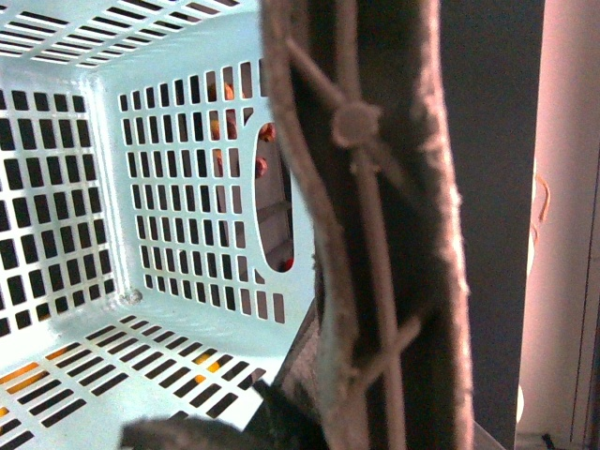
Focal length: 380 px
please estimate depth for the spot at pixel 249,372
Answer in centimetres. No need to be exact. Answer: 26
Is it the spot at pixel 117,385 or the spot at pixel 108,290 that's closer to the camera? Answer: spot at pixel 117,385
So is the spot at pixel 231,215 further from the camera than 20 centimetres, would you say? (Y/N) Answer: Y.
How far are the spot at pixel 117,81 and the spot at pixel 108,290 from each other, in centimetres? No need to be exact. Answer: 18
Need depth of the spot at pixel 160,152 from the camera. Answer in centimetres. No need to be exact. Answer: 30
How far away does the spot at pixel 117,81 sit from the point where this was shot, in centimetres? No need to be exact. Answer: 30
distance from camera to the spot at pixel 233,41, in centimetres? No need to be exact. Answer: 25
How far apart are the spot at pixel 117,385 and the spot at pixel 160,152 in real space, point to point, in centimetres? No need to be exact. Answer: 18
